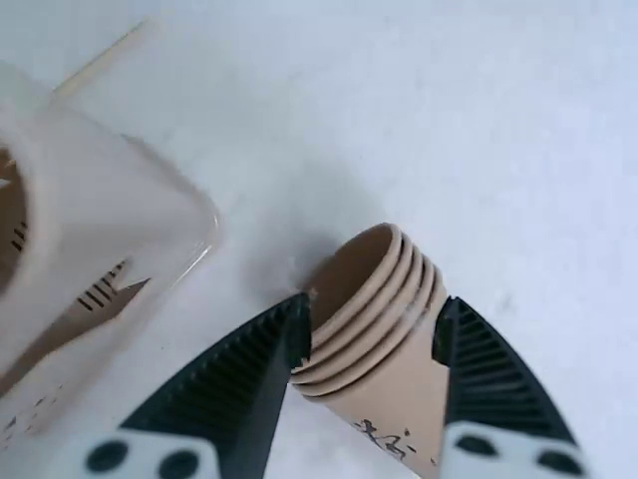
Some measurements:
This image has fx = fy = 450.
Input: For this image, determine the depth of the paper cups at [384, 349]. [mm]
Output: ~150 millimetres
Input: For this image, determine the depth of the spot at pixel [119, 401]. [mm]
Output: ~224 millimetres
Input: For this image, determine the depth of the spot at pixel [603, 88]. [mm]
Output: ~233 millimetres
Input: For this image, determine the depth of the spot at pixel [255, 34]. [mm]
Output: ~220 millimetres
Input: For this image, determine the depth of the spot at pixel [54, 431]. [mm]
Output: ~223 millimetres
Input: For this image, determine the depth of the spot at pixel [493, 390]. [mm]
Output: ~88 millimetres
